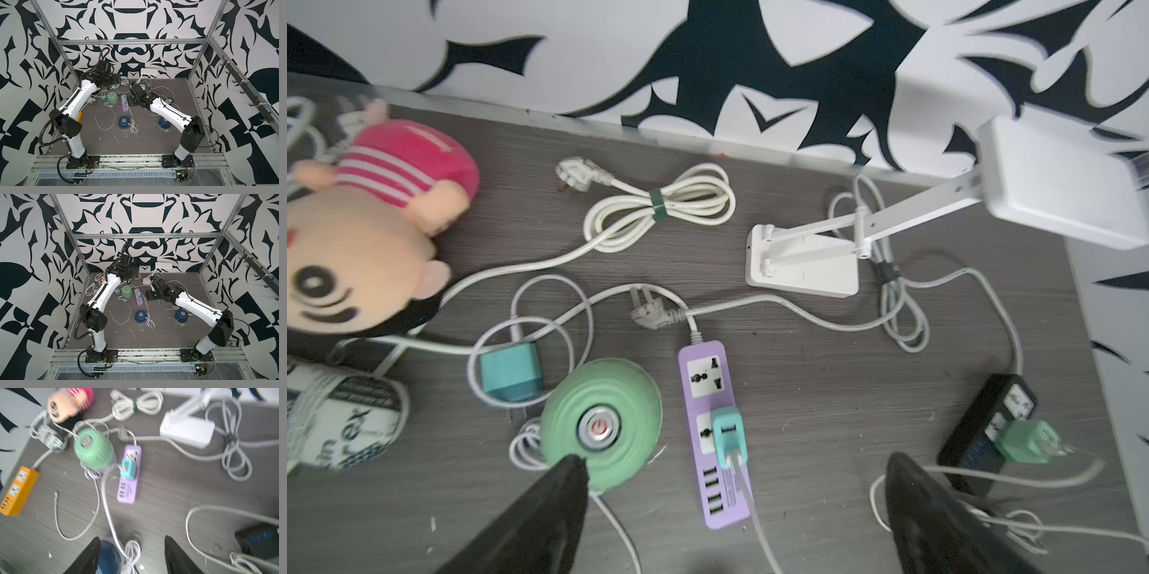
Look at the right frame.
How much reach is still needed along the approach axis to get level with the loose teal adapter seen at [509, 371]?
0.173 metres.
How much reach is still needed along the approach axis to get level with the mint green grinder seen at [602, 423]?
0.103 metres.
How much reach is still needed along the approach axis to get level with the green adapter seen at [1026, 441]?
0.194 metres.
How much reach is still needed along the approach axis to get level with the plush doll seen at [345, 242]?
0.165 metres.
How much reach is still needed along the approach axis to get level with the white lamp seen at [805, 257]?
0.276 metres.
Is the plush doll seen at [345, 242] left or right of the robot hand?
Left.
